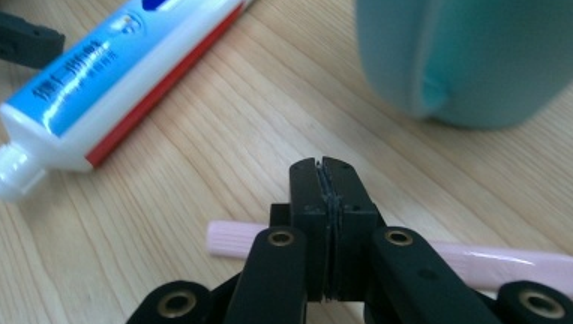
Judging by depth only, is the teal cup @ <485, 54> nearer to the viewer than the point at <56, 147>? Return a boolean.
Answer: True
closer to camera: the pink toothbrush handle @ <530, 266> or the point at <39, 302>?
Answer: The pink toothbrush handle @ <530, 266>.
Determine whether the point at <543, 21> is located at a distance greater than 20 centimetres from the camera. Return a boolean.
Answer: False
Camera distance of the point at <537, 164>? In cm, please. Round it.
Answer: About 12 centimetres.
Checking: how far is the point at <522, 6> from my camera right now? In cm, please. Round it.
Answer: About 7 centimetres.
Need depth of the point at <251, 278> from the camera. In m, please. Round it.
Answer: About 0.06 metres.
